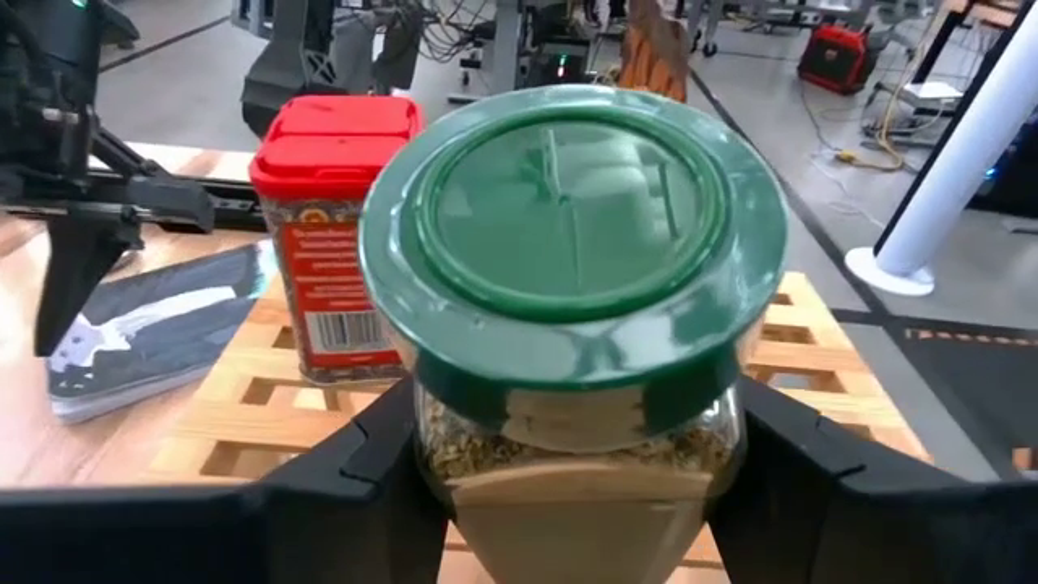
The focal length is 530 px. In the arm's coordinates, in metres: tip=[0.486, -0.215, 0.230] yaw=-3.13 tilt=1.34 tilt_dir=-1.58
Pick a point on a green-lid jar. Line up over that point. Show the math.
Green-lid jar: pixel (571, 201)
Going straight down, the gripper lands at: (569, 381)
Gap right in the image ≈ -0.008 m
Gap up in the image ≈ -0.018 m (measured parallel to the ground, though from here the point appears above the landing spot)
Image right, in the arm's axes = (cos(yaw), sin(yaw)) = (cos(-3.13), sin(-3.13)) = (-1.000, -0.012)
Image up, in the arm's axes = (-sin(yaw), cos(yaw)) = (0.012, -1.000)
Move = gap right × image right + gap up × image up = -0.008 × (-1.000, -0.012) + (-0.018) × (0.012, -1.000) = (0.008, 0.018) m
Goal = tip + move = (0.486, -0.215) + (0.008, 0.018) = (0.494, -0.197) m
Distance to move = √(0.008² + 0.018²) = 0.01970 m
Lined up already (within 0.02 m)? 0.01970 < 0.02, so yes
